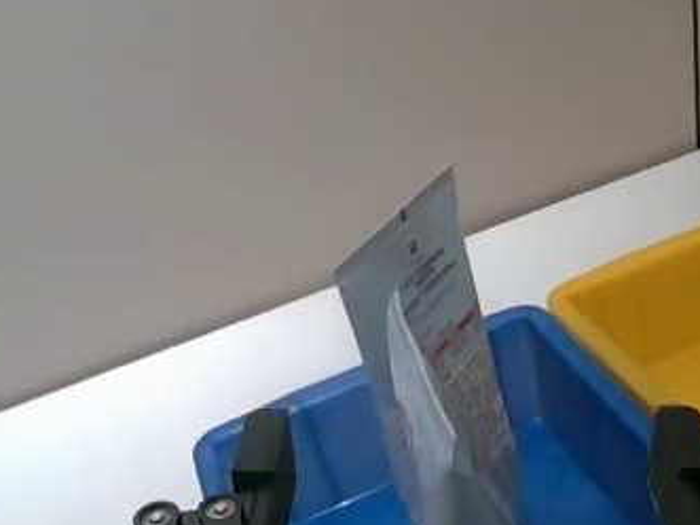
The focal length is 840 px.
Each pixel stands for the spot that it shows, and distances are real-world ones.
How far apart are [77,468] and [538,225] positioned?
34.3cm

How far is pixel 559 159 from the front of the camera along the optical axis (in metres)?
0.616

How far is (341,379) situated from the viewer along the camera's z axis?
0.388 metres

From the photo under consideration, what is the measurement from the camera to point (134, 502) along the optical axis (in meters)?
0.449

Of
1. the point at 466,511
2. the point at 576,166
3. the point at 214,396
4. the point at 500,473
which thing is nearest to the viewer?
the point at 466,511

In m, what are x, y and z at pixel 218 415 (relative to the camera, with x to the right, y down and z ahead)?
(-0.076, 0.091, 0.496)

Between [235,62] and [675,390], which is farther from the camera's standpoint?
[235,62]

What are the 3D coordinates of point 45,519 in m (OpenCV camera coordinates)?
(-0.162, 0.138, 0.453)

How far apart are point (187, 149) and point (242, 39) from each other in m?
0.074

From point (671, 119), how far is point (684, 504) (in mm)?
538

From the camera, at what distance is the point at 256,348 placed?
0.543 m

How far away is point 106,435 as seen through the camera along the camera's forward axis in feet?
1.653

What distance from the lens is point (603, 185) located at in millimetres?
637

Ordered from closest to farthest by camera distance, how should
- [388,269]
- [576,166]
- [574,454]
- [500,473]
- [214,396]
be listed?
[388,269], [500,473], [574,454], [214,396], [576,166]

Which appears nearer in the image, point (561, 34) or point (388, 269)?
point (388, 269)

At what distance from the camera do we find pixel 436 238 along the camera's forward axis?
0.274 meters

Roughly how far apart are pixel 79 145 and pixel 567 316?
0.300 metres

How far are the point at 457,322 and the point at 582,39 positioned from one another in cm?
36.5

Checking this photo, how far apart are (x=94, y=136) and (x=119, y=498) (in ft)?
0.682

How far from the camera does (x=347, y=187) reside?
57.3cm

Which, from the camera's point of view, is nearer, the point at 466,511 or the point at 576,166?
the point at 466,511

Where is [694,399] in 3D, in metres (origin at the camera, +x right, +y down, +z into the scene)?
(0.175, 0.069, 0.403)

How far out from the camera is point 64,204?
1.703ft
